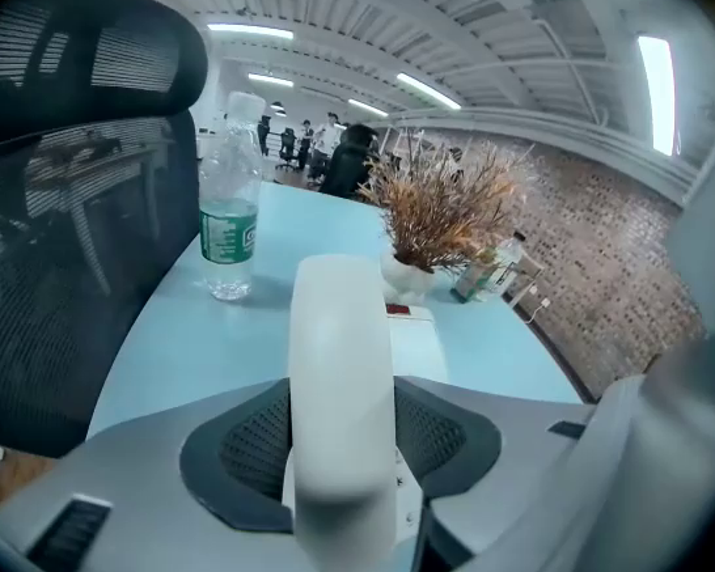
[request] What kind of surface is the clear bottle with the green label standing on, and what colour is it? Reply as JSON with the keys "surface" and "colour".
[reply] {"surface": "tabletop", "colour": "light blue"}
[request] Work out how far the handset at (342, 367) is from the camera's viewpoint. No need to be exact. Reply in plain English.
[reply] Close to 4 inches.
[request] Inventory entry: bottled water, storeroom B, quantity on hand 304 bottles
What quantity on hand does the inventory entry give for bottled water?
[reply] 304 bottles
[request] For the spot at pixel (338, 170) and the spot at pixel (180, 380), how much farther from the camera is the first? No need to be exact. Reply in plain English.
[reply] 38 inches farther.
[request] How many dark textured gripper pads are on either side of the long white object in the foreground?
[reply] Two
[request] Is the distance from the camera to the spot at pixel (350, 119) smaller than the distance from the camera to the spot at pixel (380, 420)?
[reply] nope
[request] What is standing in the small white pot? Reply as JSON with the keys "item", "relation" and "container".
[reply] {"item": "dried brown plant stems", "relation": "in", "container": "white pot"}
[request] I'd like to know the distance between the spot at pixel (180, 380) and the handset at (342, 367). No need to be exact. Reply in plain English.
[reply] About 7 inches apart.
